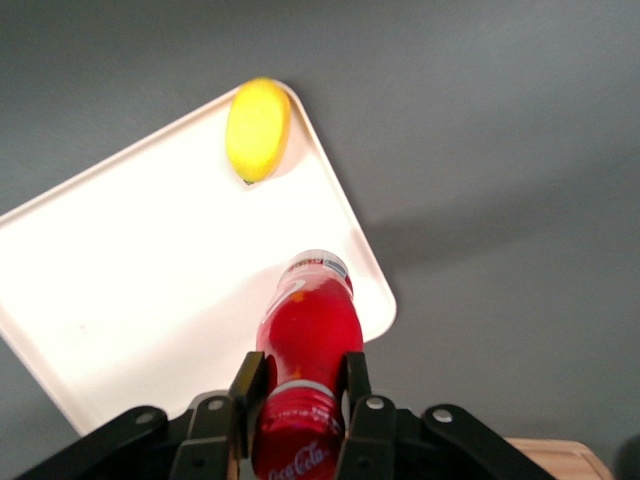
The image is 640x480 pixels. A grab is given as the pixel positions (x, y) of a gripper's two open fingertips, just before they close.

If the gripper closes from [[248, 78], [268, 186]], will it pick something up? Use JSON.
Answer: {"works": true}

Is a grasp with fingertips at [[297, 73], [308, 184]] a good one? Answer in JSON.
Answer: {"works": false, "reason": "slips"}

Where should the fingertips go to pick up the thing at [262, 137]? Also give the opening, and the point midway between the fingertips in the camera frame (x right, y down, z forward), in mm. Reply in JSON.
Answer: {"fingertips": [[219, 134], [303, 135]], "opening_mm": 70, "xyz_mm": [-52, -88, 321]}

